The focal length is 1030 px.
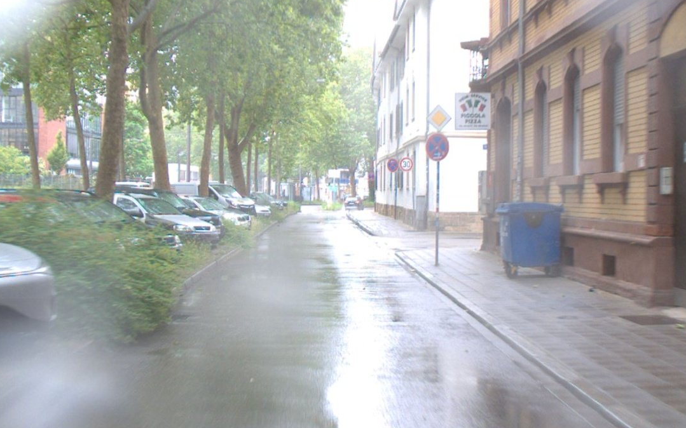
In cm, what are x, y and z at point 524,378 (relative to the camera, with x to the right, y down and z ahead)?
(155, 134, 878)

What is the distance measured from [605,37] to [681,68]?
3.00 metres

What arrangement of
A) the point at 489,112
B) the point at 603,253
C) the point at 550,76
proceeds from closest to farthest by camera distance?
the point at 603,253
the point at 550,76
the point at 489,112

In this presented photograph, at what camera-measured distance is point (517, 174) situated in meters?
22.7

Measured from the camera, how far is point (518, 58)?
2310 centimetres

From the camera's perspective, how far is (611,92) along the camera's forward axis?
16.3m

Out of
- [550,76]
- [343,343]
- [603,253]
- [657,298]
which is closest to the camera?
[343,343]

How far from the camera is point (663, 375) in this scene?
27.8 feet

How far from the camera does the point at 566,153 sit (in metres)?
18.9

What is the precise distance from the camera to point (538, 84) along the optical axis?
2128cm

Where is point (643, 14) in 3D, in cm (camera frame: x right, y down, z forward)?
(427, -270, 1455)

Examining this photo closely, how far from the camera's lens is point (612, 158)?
53.7 feet

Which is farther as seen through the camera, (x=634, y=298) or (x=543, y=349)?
(x=634, y=298)

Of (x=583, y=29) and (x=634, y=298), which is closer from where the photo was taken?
(x=634, y=298)

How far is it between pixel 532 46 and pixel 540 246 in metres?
5.15

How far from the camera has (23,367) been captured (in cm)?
847

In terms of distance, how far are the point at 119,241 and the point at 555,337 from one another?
17.5 feet

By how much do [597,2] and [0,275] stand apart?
11.4m

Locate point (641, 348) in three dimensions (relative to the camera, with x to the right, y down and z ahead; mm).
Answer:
(2918, 1252, 10066)

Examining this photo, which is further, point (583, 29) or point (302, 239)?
point (302, 239)

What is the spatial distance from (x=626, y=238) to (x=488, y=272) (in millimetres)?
7384

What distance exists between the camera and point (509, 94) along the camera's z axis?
24.1 metres

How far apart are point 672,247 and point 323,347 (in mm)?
5573
